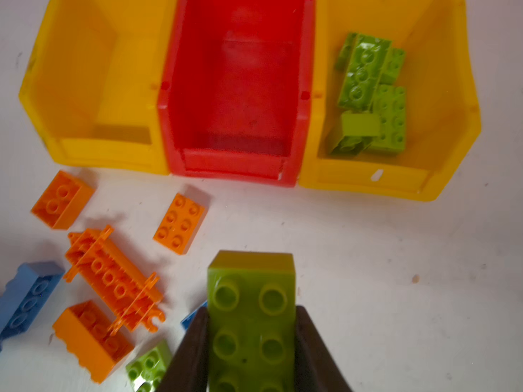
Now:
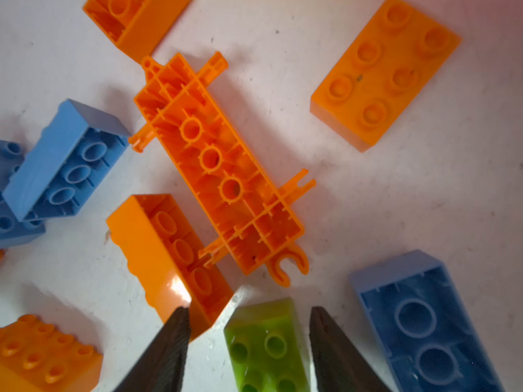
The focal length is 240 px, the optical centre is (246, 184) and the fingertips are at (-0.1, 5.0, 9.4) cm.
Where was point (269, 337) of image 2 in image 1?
[146, 360]
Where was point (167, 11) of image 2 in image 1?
[80, 203]
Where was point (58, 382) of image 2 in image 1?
out of view
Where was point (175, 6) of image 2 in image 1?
[85, 199]
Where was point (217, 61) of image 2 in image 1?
[108, 229]
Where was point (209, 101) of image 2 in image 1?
[105, 248]
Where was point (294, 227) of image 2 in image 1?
[151, 300]
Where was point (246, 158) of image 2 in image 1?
[126, 273]
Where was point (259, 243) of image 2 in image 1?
[136, 314]
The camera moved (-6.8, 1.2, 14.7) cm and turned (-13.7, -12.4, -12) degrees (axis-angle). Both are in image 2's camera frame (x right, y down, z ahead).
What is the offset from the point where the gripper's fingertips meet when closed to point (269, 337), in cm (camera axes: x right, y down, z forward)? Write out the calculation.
Same point in image 1: (146, 360)
Lens distortion: small
With the camera's turn undone = (146, 360) rotated by (13.7, 12.4, 12) degrees = (188, 261)
Parallax in x = 188 - 269 = -81 px
Pixels from centre = 188 - 246 = -58 px
Depth = (focal length · move right - pixels from centre · move ahead) / parallax = (240 · (-6.8) - (-58) · 14.7) / (-81) = (-1632 - (-852.6)) / (-81) = -779.4 / (-81) = 9.6 cm
Right of the camera ≈ 0.9 cm
Down from the camera ≈ 5.7 cm
From the fingertips = (right, down, depth) - fingertips = (0.9, 5.7, 9.6) - (-0.1, 5.0, 9.4) = (1.0, 0.7, 0.2) cm
Is that point where the fingertips would close? yes
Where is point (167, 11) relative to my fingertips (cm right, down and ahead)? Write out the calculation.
Same point in image 1: (80, 203)
Lens distortion: small, but non-square pixels can throw off triangulation
Estimated depth ≈ 12.7 cm
Right of the camera ≈ -4.2 cm
Down from the camera ≈ -8.6 cm
From the fingertips = (right, down, depth) - fingertips = (-4.2, -8.6, 12.7) - (-0.1, 5.0, 9.4) = (-4.1, -13.6, 3.3) cm
Is that point where the fingertips would close? no
